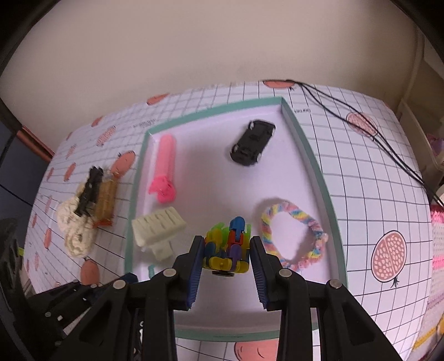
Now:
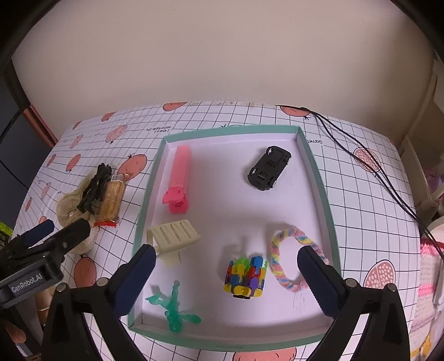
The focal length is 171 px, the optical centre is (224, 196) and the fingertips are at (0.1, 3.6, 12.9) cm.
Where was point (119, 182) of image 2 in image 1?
[110, 181]
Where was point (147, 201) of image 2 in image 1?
[136, 196]
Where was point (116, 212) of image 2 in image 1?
[110, 210]
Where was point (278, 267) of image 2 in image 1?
[271, 246]
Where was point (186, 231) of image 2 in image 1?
[171, 218]
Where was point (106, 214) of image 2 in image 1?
[101, 214]
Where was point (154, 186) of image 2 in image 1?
[141, 180]
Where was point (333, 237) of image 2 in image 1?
[330, 210]
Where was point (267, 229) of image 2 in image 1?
[256, 206]
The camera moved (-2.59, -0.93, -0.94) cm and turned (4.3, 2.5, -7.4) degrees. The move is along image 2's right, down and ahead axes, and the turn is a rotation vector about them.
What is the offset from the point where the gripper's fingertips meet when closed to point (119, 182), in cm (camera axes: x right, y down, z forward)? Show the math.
Same point in image 1: (110, 181)
Lens distortion: too large to triangulate
Estimated depth ≈ 24.4 cm
Right of the camera ≈ -17.5 cm
Down from the camera ≈ -2.3 cm
Offset = (right, down, depth) - fingertips = (-17.5, -2.3, 24.4) - (0.1, 3.6, 12.9) = (-17.6, -5.9, 11.5) cm
Would the fingertips close on that exact spot? no
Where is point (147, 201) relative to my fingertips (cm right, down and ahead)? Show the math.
Same point in image 1: (136, 196)
Lens distortion: too large to triangulate
Estimated depth ≈ 21.7 cm
Right of the camera ≈ -10.6 cm
Down from the camera ≈ 0.8 cm
Offset = (right, down, depth) - fingertips = (-10.6, 0.8, 21.7) - (0.1, 3.6, 12.9) = (-10.7, -2.8, 8.8) cm
Would the fingertips close on that exact spot? no
